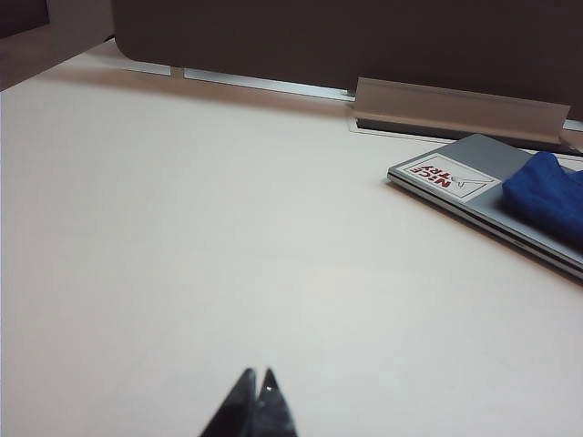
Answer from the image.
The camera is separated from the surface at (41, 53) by 209 cm.
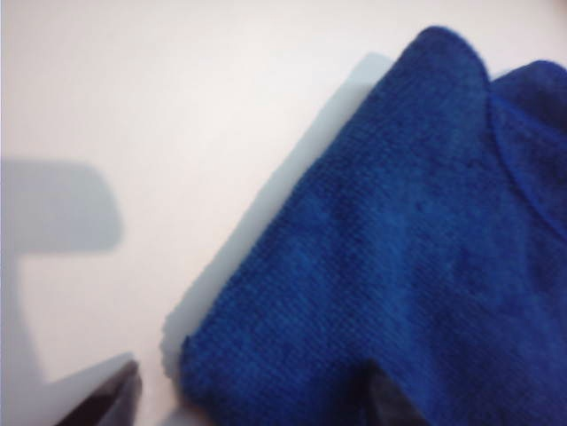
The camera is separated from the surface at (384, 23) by 15 cm.
